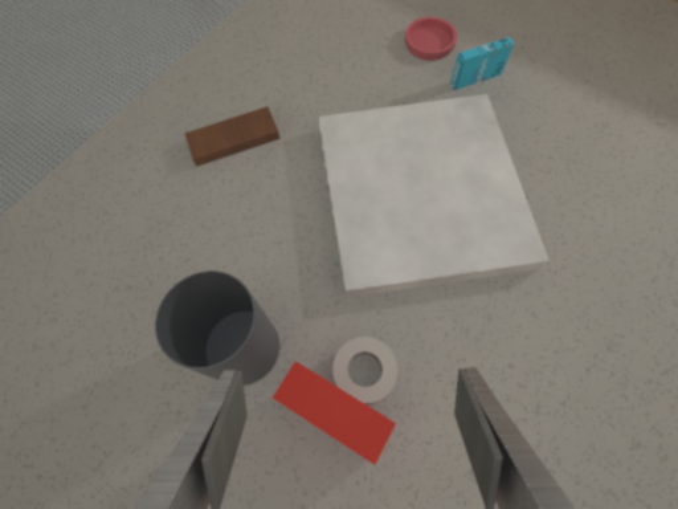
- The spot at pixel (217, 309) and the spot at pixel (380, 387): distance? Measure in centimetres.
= 16.8
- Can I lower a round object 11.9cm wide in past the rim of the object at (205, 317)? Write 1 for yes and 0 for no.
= 0
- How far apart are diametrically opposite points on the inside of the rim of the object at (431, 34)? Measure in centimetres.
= 5.9
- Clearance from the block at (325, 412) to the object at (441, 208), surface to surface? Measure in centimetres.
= 8.5
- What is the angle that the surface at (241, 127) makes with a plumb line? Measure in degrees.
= 90
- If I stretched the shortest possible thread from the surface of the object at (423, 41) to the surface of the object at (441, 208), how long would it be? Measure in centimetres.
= 8.6
